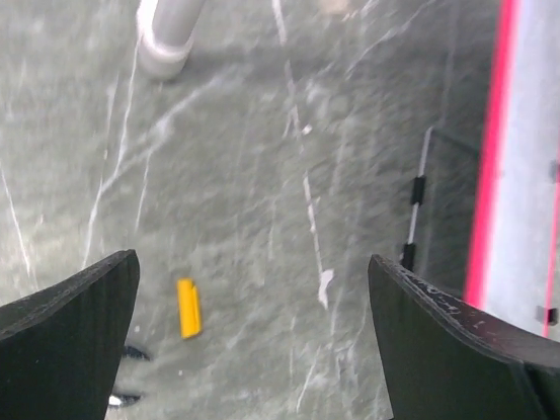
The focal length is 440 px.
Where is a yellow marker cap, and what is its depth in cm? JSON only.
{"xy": [187, 289], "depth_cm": 31.5}
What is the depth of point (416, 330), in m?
0.099
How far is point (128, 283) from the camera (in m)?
0.137
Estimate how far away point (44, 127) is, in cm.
30.0
